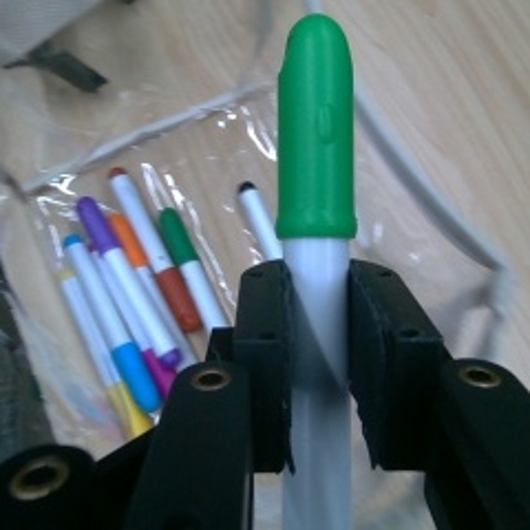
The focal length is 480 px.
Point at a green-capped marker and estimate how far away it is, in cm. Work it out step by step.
Location: (316, 73)
Endpoints: (279, 126), (352, 126)
Size in pixels = 352 − 279 = 73 px
Actual size ≈ 1.6 cm
Depth = focal length × actual size ÷ size in pixels = 480 × 1.6 ÷ 73 = 10.5 cm
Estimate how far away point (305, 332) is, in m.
0.10
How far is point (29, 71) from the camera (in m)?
0.38
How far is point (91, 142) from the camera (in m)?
0.38
